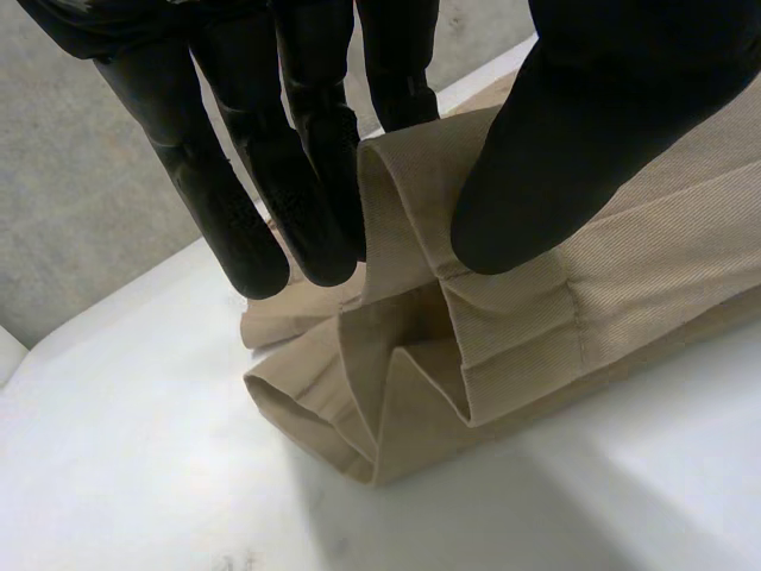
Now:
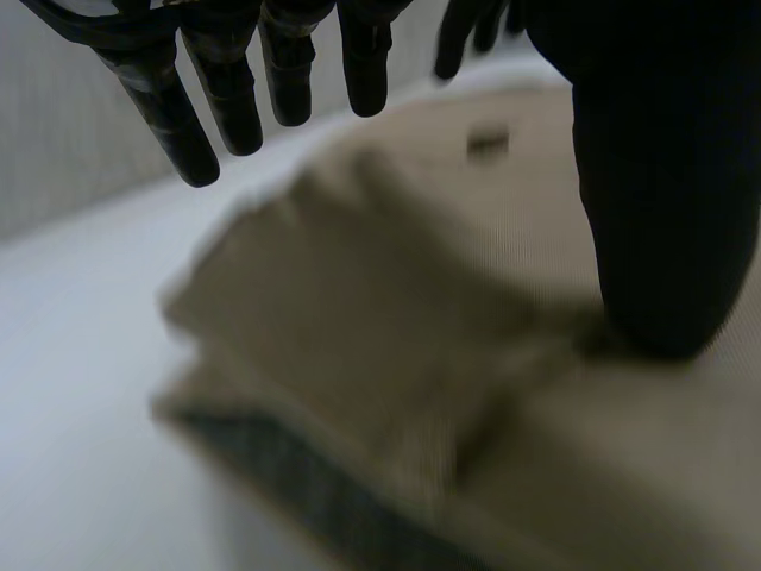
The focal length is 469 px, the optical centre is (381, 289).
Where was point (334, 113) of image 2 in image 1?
[511, 45]
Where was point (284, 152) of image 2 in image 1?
[475, 87]
